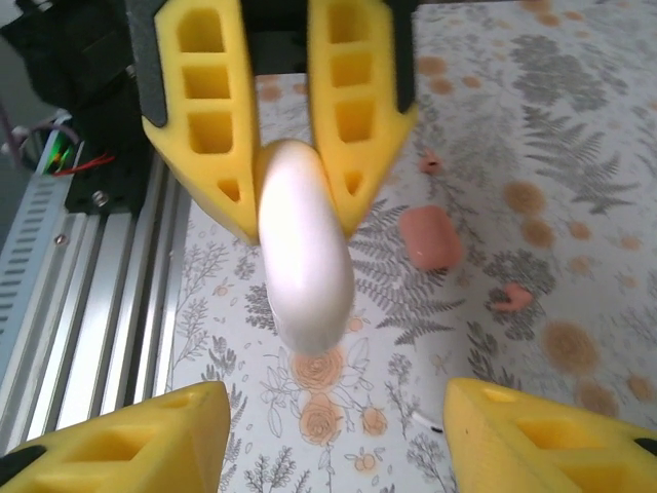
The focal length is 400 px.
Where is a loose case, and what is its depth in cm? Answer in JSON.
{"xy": [431, 236], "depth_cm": 33.9}
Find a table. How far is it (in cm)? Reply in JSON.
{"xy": [575, 123], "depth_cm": 44.0}
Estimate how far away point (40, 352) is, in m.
0.310
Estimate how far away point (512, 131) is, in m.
0.433
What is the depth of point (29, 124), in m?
0.446
